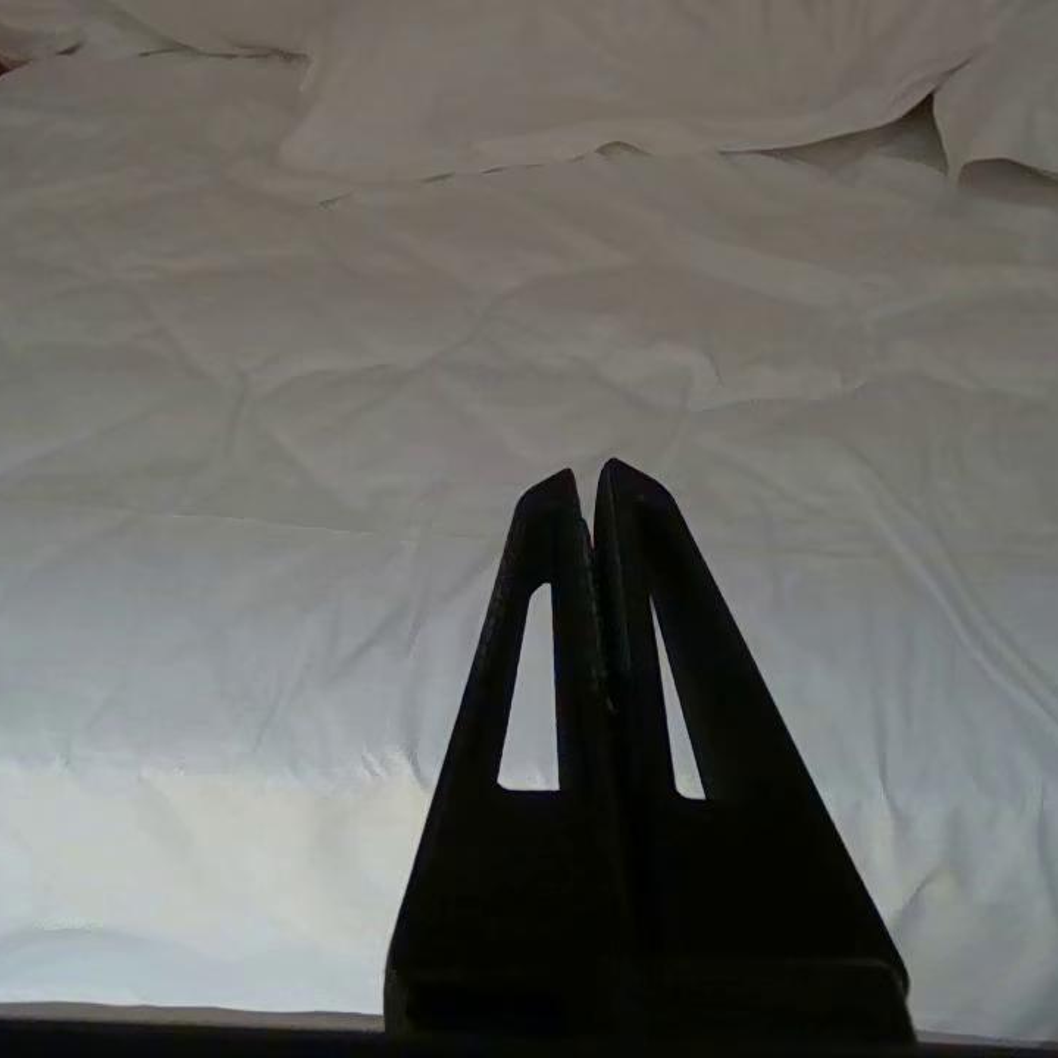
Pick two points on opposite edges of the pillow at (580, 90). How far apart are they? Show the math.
Physical size ~ 59.4 cm
Endpoints: (303, 90), (930, 90)
Size in pixels = 930 - 303 = 627 px
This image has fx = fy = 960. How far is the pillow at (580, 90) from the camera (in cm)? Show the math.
Distance = focal length * physical size / size in pixels = 960 * 59.4 / 627 = 90.9 cm
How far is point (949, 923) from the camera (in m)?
0.488
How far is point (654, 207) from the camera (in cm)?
85.1
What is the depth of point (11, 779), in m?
0.506
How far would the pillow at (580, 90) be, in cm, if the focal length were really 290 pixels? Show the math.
Distance = focal length * physical size / size in pixels = 290 * 59.4 / 627 = 27.5 cm
